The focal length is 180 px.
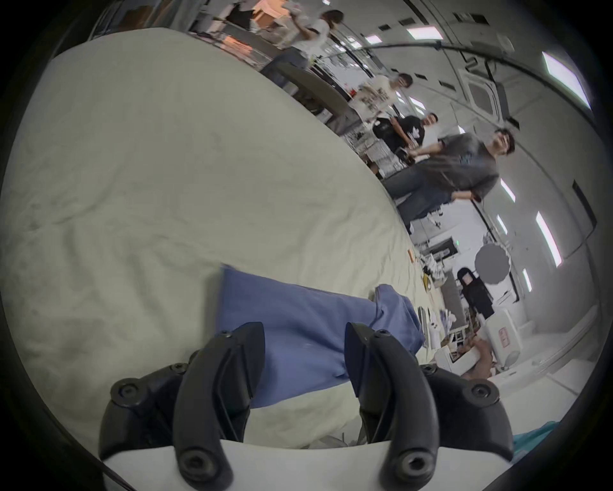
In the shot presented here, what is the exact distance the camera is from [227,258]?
170mm

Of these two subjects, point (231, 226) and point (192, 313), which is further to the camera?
point (231, 226)

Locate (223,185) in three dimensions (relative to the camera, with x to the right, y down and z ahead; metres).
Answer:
(-0.104, -0.075, 0.202)

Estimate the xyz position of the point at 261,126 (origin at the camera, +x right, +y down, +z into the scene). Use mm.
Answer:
(-99, -262, 334)

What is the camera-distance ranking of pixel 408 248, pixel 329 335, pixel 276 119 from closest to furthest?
pixel 329 335, pixel 276 119, pixel 408 248

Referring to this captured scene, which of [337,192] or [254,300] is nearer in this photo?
[254,300]

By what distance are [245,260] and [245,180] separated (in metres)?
0.118

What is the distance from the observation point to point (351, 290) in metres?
0.310

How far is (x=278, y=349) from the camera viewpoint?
0.535 ft

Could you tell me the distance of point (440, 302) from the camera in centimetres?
217.1

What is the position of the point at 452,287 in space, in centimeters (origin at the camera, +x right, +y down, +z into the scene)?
(279.3, 80.4, 268.6)

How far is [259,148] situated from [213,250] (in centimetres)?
22.1

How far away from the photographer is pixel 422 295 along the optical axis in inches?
30.53

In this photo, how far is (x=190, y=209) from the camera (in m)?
0.158

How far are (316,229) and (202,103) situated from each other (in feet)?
1.071

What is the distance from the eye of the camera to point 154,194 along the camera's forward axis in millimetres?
132

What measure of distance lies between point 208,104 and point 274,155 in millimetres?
172

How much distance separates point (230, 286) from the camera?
0.157 metres

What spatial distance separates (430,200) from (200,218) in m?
1.442

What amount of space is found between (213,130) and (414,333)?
1.823 feet

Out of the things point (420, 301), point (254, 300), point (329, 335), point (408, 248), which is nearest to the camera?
point (254, 300)

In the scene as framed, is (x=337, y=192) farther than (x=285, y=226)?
Yes

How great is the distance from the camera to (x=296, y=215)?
0.935 ft
